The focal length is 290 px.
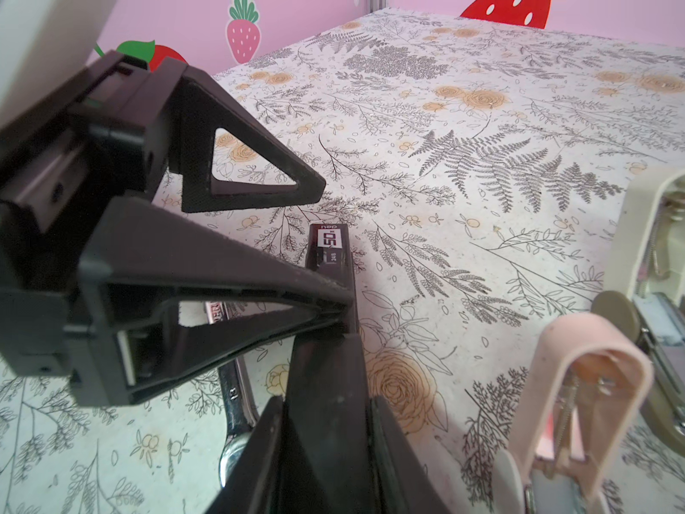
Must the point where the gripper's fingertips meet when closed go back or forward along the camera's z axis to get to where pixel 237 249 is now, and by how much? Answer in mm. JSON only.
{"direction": "back", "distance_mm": 18}

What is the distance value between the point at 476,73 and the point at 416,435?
0.395 metres

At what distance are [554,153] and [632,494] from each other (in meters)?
0.226

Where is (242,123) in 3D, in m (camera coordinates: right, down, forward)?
(-0.047, -0.059, 0.131)

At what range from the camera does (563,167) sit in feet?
0.794

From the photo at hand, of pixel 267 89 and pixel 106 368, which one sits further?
pixel 267 89

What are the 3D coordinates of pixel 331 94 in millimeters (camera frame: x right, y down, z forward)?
(-15, -197, 368)

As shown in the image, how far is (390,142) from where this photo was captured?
288 mm

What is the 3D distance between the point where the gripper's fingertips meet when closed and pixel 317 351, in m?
0.018

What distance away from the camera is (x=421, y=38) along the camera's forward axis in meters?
0.466

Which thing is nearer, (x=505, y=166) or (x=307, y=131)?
(x=505, y=166)

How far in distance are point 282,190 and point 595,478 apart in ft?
0.541

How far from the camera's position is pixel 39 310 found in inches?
2.66

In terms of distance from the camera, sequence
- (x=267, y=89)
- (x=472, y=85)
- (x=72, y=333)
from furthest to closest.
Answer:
(x=267, y=89) → (x=472, y=85) → (x=72, y=333)

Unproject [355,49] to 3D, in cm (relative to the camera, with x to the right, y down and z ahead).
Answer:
(2.0, -31.5, 46.2)

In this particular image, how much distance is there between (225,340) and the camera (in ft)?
0.327

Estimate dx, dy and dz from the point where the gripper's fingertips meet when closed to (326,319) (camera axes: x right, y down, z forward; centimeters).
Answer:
(-0.1, -2.6, 1.5)

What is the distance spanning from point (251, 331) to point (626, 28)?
60.7 centimetres

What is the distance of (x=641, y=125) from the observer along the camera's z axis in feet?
0.884

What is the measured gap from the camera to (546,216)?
0.694 feet

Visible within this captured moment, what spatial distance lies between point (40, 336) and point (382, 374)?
0.134 m

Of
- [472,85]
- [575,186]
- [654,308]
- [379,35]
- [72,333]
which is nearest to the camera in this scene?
[72,333]

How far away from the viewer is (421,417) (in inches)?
5.53

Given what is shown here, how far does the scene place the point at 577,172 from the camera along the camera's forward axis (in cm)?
23.8

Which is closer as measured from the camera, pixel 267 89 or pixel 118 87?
pixel 118 87

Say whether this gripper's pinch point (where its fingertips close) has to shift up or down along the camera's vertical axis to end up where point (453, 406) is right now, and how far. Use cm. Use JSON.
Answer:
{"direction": "down", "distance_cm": 1.9}

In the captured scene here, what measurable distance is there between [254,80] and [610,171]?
17.13 inches
